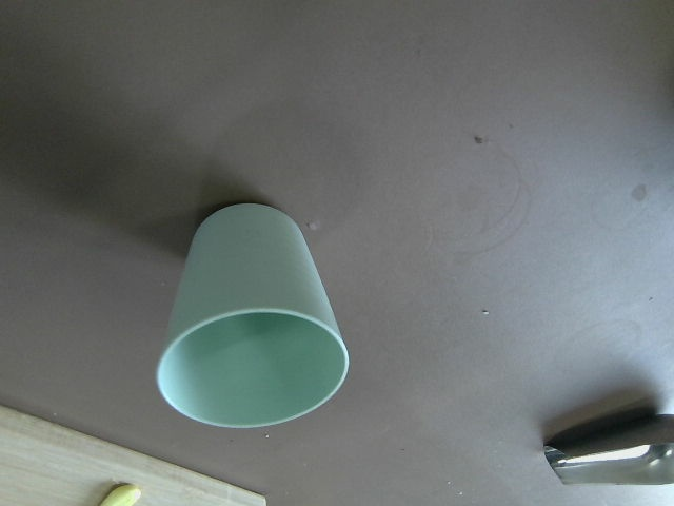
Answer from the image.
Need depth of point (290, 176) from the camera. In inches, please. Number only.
9.2

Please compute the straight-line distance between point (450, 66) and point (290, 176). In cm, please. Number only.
8.7

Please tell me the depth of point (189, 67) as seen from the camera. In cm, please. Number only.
19.4

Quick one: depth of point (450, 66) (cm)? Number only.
21.1

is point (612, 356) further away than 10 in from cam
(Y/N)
Y

